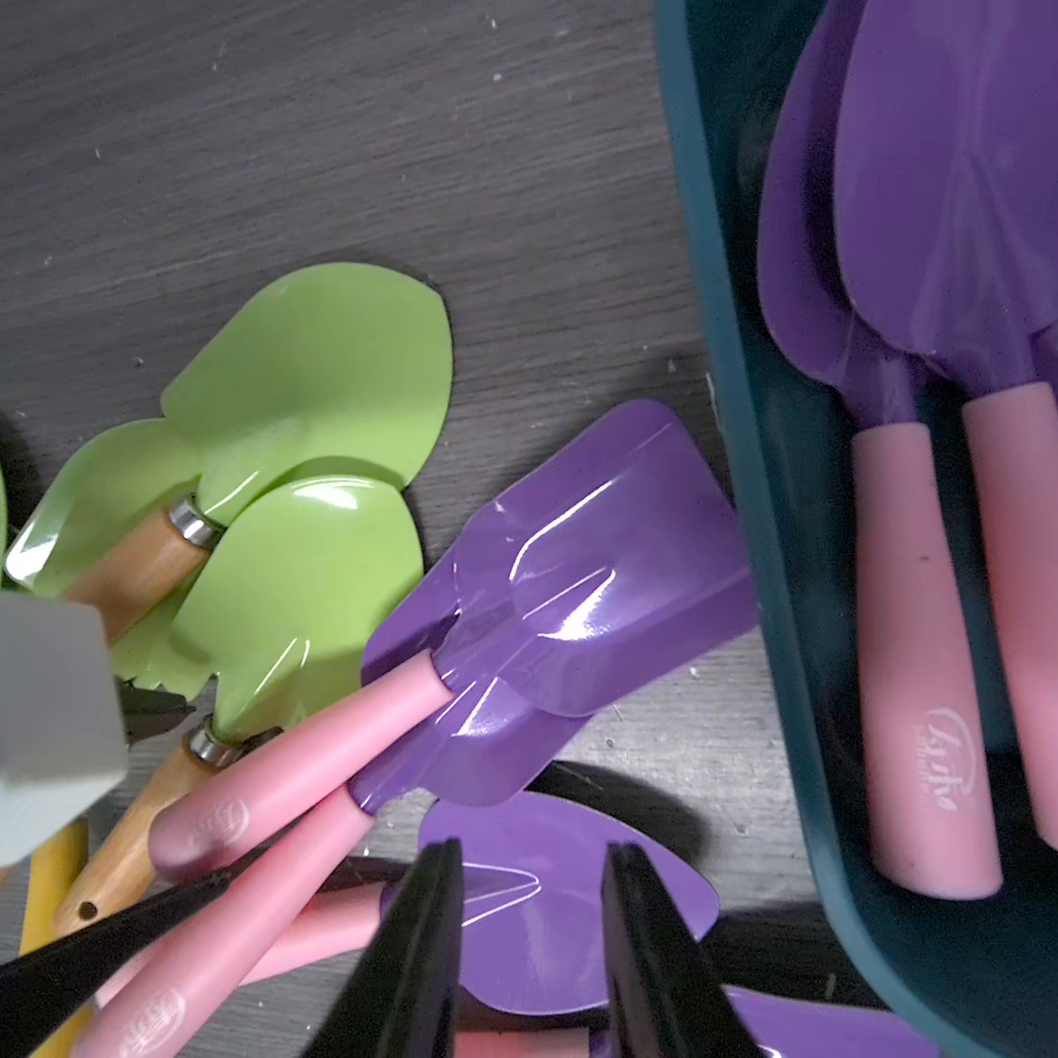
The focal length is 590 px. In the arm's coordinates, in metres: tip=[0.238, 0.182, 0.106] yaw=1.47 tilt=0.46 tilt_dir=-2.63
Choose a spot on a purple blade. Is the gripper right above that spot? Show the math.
Purple blade: pixel (553, 944)
Spot straight below the gripper: (623, 694)
Error right in the picture ~ -0.022 m
Error up in the picture ~ -0.082 m
Picture right, in the arm's axes = (cos(yaw), sin(yaw)) = (cos(1.47), sin(1.47)) = (0.101, 0.995)
Picture up, in the arm's axes = (-sin(yaw), cos(yaw)) = (-0.995, 0.101)
Move = error right * picture right + error up * picture up = -0.022 * (0.101, 0.995) + (-0.082) * (-0.995, 0.101) = (0.079, -0.030) m
Goal = tip + move = (0.238, 0.182) + (0.079, -0.030) = (0.317, 0.152) m
Length of the move = sqrt(0.079**2 + (-0.030)**2) = 0.085 m
Lined up (within 0.02 m)? 0.085 >= 0.02, so no
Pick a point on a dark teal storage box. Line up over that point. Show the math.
Dark teal storage box: pixel (736, 458)
Spot straight below the gripper: (623, 694)
Error right in the picture ~ 0.027 m
Error up in the picture ~ 0.062 m
Picture right, in the arm's axes = (cos(yaw), sin(yaw)) = (cos(1.47), sin(1.47)) = (0.101, 0.995)
Picture up, in the arm's axes = (-sin(yaw), cos(yaw)) = (-0.995, 0.101)
Move = error right * picture right + error up * picture up = 0.027 * (0.101, 0.995) + 0.062 * (-0.995, 0.101) = (-0.059, 0.033) m
Goal = tip + move = (0.238, 0.182) + (-0.059, 0.033) = (0.179, 0.215) m
Length of the move = sqrt((-0.059)**2 + 0.033**2) = 0.068 m
Lined up to begin with (within 0.02 m)? 0.068 >= 0.02, so no
